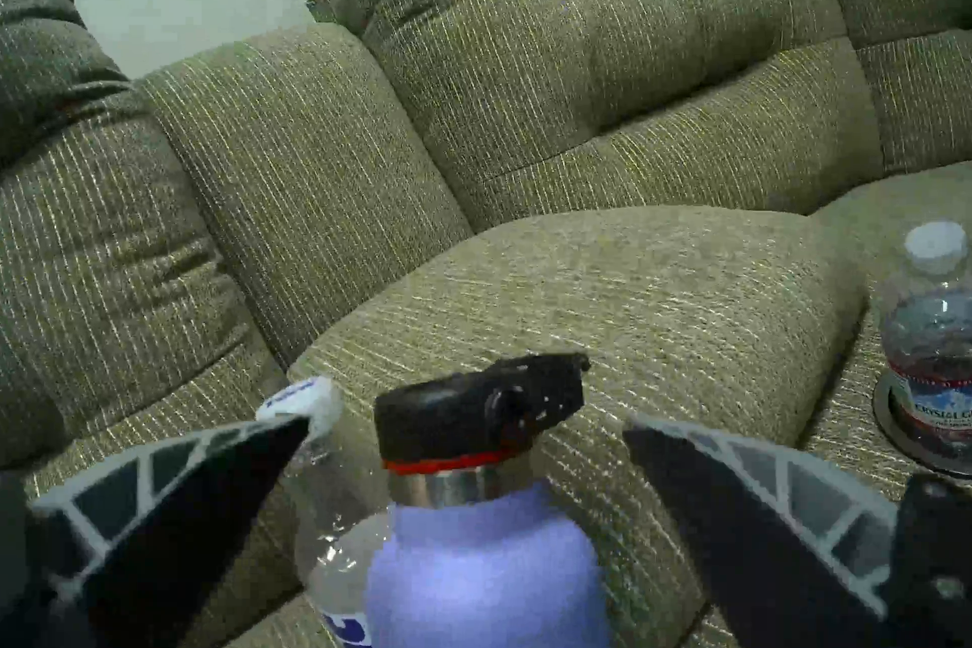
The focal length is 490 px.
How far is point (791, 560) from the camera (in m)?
0.06
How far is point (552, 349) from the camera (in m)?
0.25
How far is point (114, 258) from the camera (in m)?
0.34
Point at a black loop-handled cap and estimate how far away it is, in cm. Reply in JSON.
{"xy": [488, 411], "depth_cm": 13.2}
